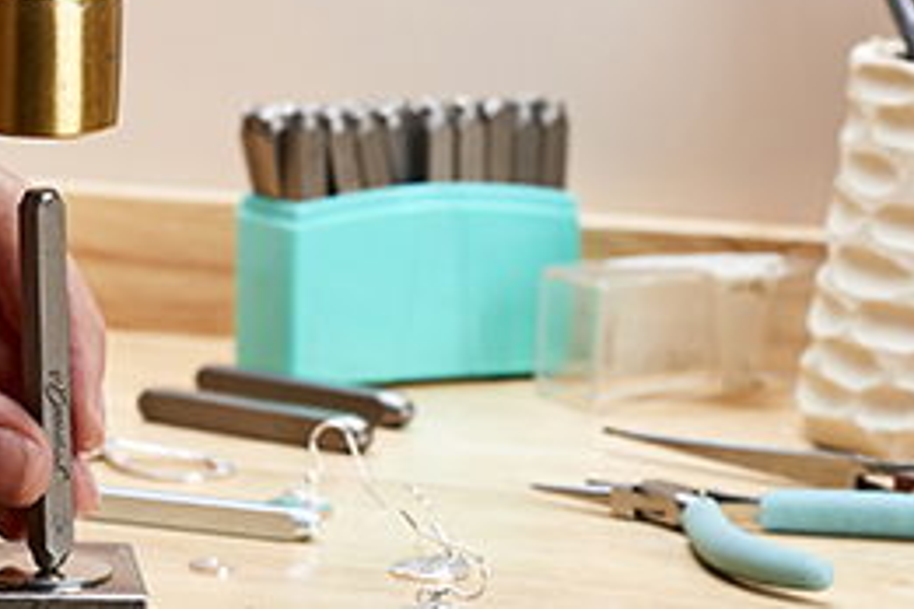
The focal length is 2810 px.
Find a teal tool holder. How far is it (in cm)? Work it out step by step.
Pixel: (397, 281)
Opposite edges: (236, 299), (579, 253)
Apparent size = √((579 − 236)² + (299 − 253)²) = 346 px
True size ≈ 7.5 cm
Depth = focal length × true size ÷ apparent size = 2810 × 7.5 ÷ 346 = 60.9 cm
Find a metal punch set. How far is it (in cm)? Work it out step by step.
Pixel: (404, 145)
Opposite edges: (243, 152), (565, 138)
Apparent size = √((565 − 243)² + (152 − 138)²) = 322 px
True size ≈ 7.1 cm
Depth = focal length × true size ÷ apparent size = 2810 × 7.1 ÷ 322 = 62.0 cm
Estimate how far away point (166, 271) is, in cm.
67.9
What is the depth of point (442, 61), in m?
0.674
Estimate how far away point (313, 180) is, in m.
0.605
